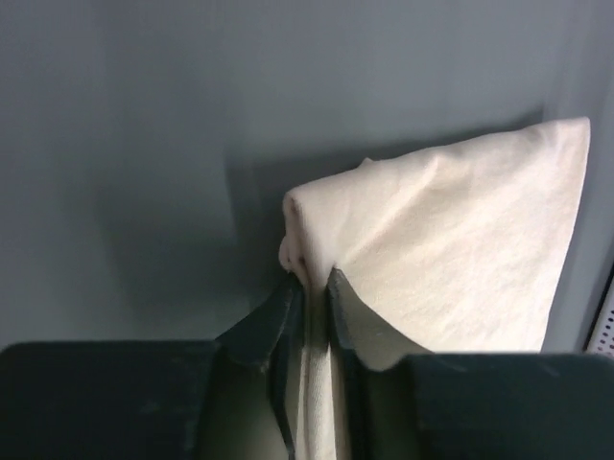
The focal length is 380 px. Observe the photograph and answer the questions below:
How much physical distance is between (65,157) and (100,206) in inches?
0.59

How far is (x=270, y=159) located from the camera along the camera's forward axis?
0.425 feet

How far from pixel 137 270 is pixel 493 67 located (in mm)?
197

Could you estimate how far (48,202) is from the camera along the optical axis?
0.094 metres

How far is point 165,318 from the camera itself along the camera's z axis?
0.123 meters

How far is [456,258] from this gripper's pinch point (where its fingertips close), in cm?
8.6

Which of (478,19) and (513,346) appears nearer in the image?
(478,19)

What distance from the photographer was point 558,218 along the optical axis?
247 mm

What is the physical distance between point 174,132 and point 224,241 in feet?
0.128

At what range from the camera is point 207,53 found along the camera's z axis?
0.351 feet

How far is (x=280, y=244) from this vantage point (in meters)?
0.143

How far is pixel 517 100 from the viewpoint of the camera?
22.0cm

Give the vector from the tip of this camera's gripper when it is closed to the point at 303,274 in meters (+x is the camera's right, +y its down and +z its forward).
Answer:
(-0.004, -0.004, -0.019)

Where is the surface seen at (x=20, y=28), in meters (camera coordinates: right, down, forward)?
(-0.064, -0.045, 0.082)

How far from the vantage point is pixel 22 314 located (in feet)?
0.319

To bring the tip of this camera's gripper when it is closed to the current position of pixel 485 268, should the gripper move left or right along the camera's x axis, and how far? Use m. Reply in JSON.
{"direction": "right", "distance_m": 0.098}

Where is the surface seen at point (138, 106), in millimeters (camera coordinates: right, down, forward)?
(-47, -33, 100)

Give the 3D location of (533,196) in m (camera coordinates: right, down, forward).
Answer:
(0.133, -0.020, 0.223)

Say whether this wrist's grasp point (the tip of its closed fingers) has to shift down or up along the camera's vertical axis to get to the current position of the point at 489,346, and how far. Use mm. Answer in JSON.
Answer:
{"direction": "down", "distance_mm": 53}

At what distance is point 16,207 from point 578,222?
420mm

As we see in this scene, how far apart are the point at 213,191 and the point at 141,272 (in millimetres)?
33

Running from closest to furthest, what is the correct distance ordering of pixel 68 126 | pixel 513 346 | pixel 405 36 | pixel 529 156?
pixel 68 126
pixel 405 36
pixel 529 156
pixel 513 346

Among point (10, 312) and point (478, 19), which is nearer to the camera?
point (10, 312)

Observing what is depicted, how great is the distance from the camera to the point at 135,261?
0.366 feet

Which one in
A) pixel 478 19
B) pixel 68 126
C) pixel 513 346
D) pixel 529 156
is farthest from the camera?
pixel 513 346

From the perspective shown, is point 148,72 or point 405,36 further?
point 405,36

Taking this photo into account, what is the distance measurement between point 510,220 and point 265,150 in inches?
6.27
